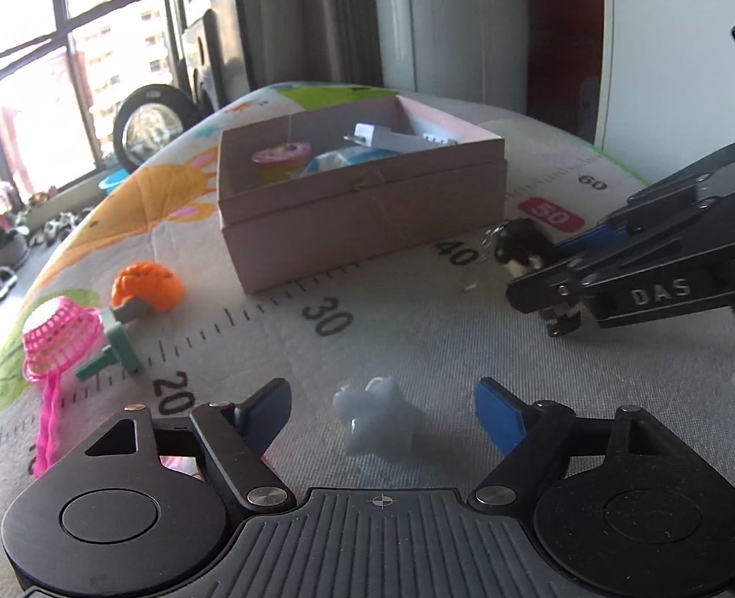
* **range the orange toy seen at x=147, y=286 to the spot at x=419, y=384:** 18.8 cm
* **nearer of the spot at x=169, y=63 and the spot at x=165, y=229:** the spot at x=165, y=229
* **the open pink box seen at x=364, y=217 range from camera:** 24.1 cm
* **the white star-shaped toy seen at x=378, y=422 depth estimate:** 14.1 cm
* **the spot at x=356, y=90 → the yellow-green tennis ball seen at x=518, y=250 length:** no yellow-green tennis ball visible
